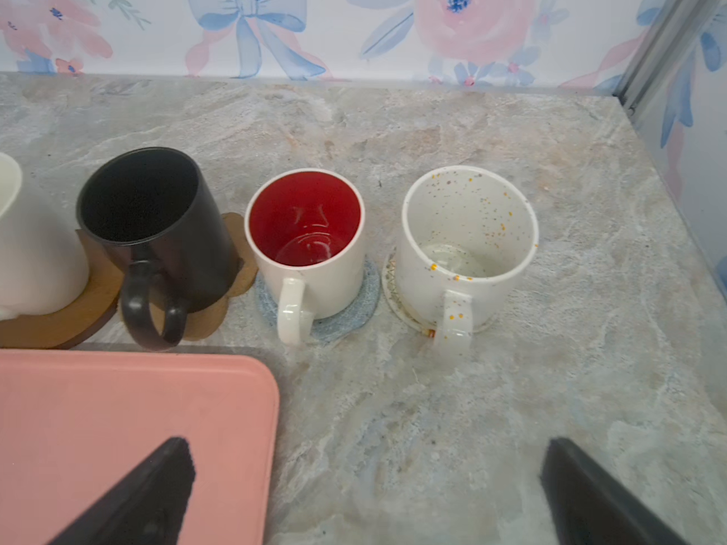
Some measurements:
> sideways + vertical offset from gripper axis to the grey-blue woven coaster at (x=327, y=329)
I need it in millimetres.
Go 30 millimetres left and 108 millimetres down.
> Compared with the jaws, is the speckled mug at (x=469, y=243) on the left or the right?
Right, I think.
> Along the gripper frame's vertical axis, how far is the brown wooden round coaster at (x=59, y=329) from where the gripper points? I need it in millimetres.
The gripper should go 103 millimetres down.
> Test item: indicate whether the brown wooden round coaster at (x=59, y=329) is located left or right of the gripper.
Confirmed: left.
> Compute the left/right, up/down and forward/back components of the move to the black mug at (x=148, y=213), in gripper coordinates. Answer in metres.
Move 0.176 metres left, 0.031 metres down and 0.228 metres forward.
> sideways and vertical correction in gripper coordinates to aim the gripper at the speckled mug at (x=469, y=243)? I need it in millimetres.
You'd move 91 millimetres right and 59 millimetres down.
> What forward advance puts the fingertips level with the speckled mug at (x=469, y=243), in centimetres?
22.9 centimetres.
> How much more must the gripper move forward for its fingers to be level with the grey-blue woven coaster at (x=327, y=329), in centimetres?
18.2 centimetres or so.
